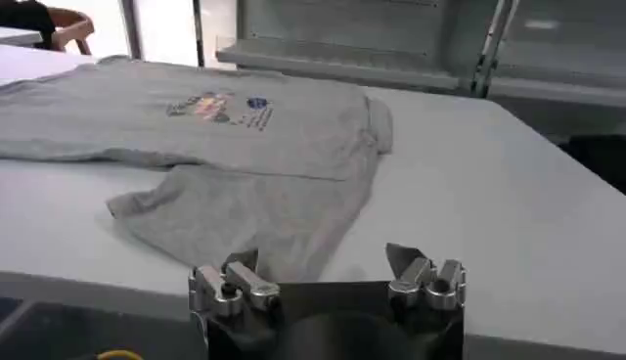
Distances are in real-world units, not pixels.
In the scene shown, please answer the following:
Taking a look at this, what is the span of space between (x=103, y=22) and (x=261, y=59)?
1.26 metres

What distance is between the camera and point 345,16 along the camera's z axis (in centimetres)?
142.2

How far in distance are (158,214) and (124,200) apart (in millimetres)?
34

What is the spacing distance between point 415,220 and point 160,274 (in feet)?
0.68

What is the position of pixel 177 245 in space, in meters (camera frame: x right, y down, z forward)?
(-0.100, 0.042, 0.232)

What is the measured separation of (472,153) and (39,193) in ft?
1.58

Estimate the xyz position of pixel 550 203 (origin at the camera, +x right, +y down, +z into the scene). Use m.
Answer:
(0.245, 0.019, 0.337)

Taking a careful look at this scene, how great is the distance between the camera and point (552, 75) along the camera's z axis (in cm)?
132.9

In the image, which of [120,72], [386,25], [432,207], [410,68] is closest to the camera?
[432,207]

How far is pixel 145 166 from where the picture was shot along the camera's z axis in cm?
33.0

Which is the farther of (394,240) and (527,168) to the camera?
(527,168)

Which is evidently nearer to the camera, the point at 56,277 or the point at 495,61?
the point at 56,277

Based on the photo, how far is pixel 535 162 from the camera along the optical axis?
42.6 cm

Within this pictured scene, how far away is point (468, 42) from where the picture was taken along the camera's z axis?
4.478 feet

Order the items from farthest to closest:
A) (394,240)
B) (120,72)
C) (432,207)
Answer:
(120,72)
(432,207)
(394,240)

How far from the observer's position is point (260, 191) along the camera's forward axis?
0.30 metres

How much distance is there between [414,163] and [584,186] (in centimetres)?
20.1

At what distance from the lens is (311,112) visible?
51.1cm

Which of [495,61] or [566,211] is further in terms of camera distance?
[495,61]

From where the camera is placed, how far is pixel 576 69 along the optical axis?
1387mm

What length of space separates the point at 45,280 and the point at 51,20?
81.43 inches

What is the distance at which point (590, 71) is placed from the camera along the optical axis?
138.6cm

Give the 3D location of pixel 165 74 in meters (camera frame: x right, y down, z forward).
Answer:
(-0.300, -0.221, 0.640)
